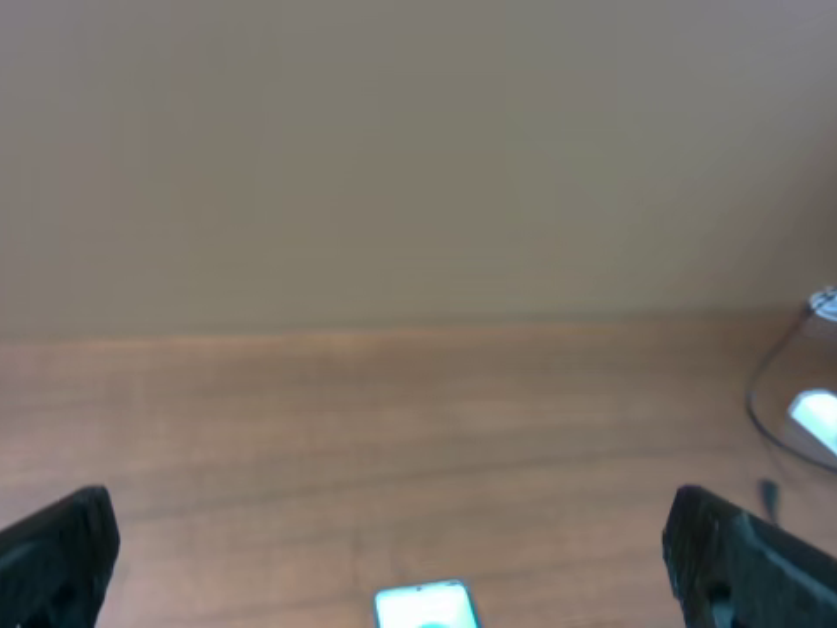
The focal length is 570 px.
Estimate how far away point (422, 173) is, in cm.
58.4
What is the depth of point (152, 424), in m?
0.523
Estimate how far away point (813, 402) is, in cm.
60.1
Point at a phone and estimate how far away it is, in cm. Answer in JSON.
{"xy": [400, 602], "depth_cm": 40.2}
